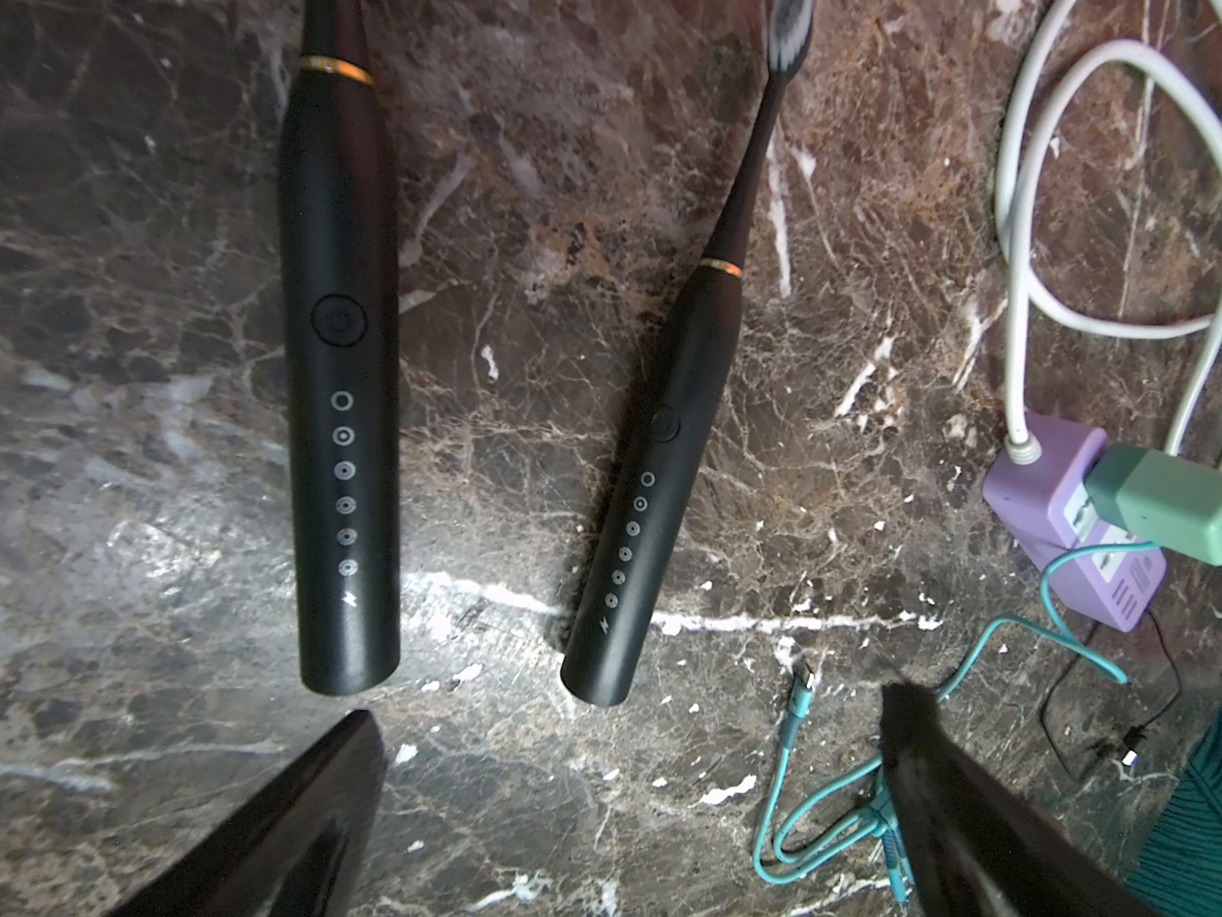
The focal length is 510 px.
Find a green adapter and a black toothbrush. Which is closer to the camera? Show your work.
Green adapter: pixel (1174, 501), depth ≈ 21.9 cm
Black toothbrush: pixel (665, 444), depth ≈ 15.6 cm
Comparison: 15.6 < 21.9
Answer: black toothbrush
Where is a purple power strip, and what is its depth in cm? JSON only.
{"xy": [1036, 494], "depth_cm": 24.6}
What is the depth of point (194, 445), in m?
0.12
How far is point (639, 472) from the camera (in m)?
0.16
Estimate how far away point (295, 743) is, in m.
0.15
